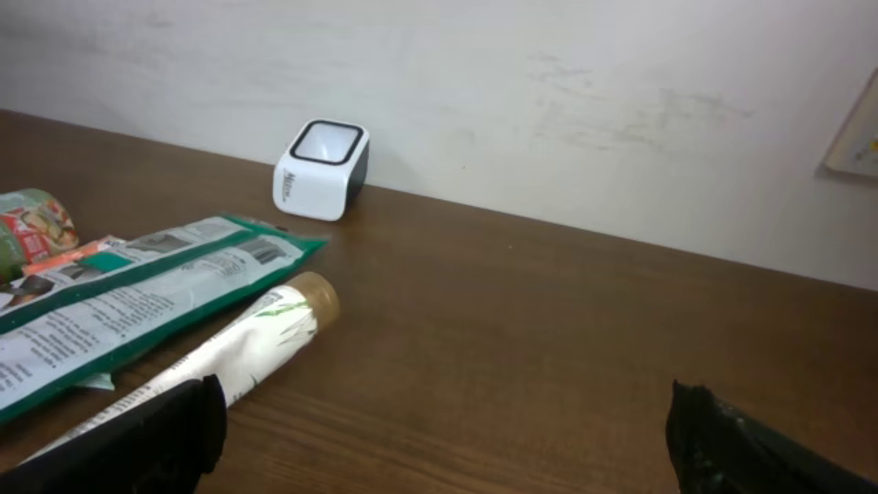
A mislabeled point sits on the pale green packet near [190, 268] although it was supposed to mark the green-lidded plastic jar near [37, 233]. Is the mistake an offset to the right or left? right
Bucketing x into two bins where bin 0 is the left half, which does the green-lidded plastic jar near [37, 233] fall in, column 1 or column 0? column 0
